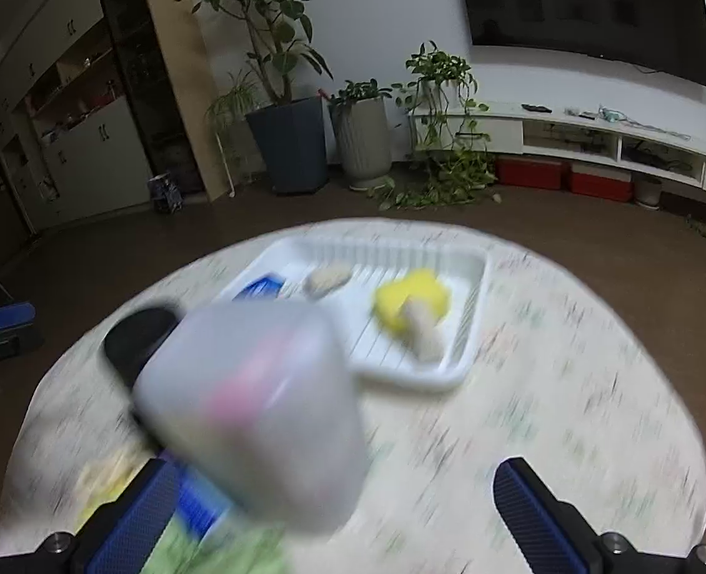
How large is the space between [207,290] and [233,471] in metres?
0.36

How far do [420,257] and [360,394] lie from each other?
19.3cm

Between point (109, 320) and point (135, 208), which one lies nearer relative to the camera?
point (109, 320)

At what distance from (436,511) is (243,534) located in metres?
0.12

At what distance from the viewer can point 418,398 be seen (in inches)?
11.66

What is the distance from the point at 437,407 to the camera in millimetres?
286

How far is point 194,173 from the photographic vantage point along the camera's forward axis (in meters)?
2.43

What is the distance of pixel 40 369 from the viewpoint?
1.31 metres

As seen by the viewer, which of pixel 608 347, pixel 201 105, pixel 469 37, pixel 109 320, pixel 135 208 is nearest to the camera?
pixel 608 347

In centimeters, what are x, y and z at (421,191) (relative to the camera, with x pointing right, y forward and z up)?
(33.7, 184.4, 48.1)

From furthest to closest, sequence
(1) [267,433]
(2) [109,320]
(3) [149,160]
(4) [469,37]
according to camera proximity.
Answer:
(3) [149,160] > (4) [469,37] > (2) [109,320] > (1) [267,433]

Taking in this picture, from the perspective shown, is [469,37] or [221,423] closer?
[221,423]

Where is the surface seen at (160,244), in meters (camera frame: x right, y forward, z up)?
(-1.116, 2.054, 0.287)

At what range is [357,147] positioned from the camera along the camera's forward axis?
1856 mm

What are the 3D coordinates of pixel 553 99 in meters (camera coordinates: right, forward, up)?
(1.040, 1.641, 1.026)

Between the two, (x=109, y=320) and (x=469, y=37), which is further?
(x=469, y=37)

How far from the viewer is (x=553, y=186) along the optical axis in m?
1.74

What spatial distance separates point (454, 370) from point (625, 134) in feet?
5.88

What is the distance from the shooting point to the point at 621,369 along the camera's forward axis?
0.914ft

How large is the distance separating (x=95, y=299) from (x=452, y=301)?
1947 mm

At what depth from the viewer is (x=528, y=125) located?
66.38 inches

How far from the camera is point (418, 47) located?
173.7cm

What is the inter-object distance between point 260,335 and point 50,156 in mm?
4248
